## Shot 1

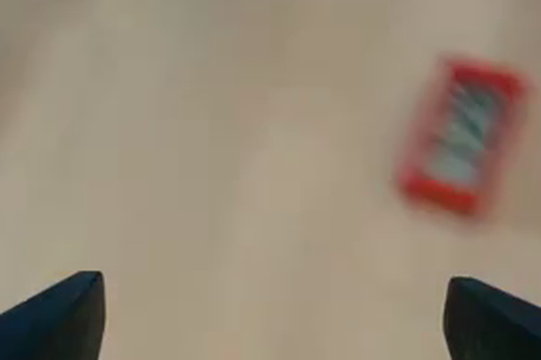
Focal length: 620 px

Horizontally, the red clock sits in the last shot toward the right.
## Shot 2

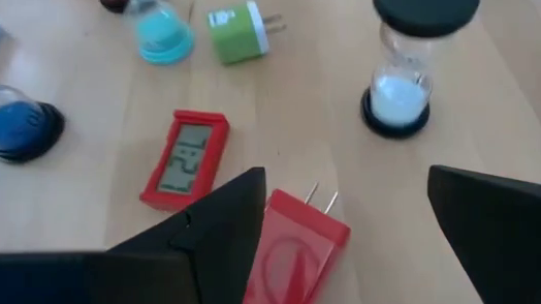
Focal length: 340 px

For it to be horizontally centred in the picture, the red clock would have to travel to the right.
